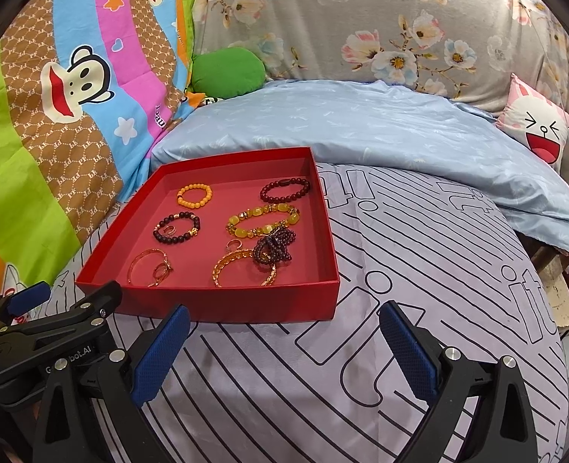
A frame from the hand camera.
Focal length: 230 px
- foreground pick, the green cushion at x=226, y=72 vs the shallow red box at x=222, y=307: The shallow red box.
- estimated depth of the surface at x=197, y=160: 33.3 cm.
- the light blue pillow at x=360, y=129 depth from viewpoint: 42.5 cm.
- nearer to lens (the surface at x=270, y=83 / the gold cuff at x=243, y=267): The gold cuff at x=243, y=267.
